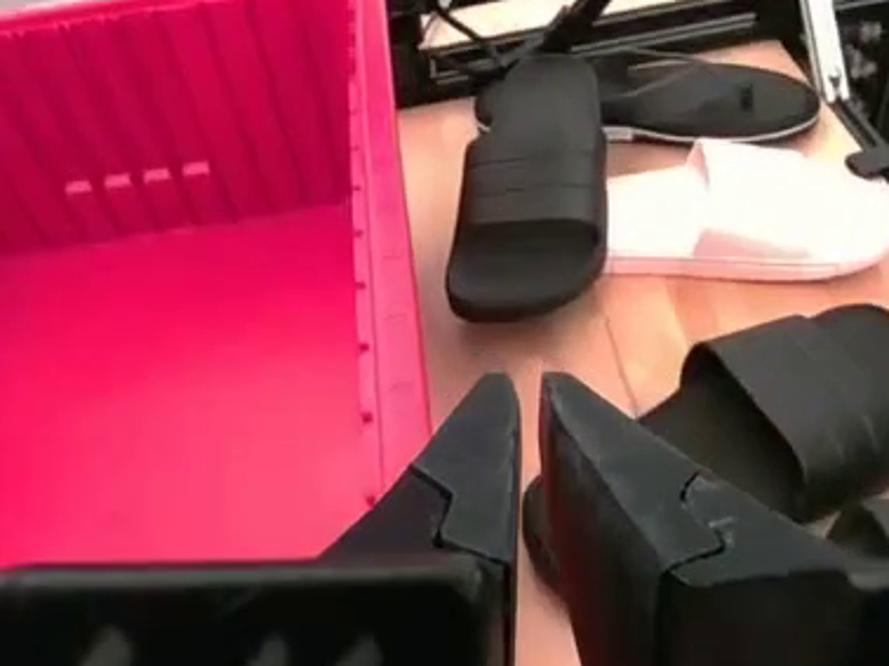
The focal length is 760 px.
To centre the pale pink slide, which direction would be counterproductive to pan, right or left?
left
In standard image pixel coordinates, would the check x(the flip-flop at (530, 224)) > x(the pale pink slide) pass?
no
